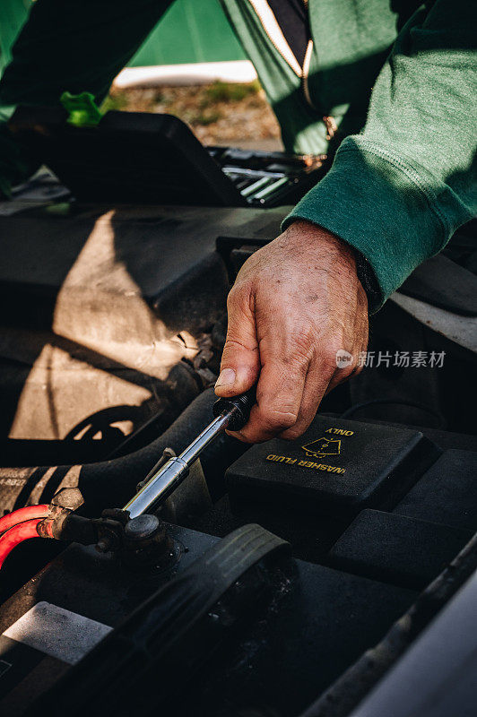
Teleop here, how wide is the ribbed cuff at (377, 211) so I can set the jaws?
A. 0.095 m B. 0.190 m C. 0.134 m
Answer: A.
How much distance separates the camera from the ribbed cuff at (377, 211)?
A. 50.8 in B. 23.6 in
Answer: B.
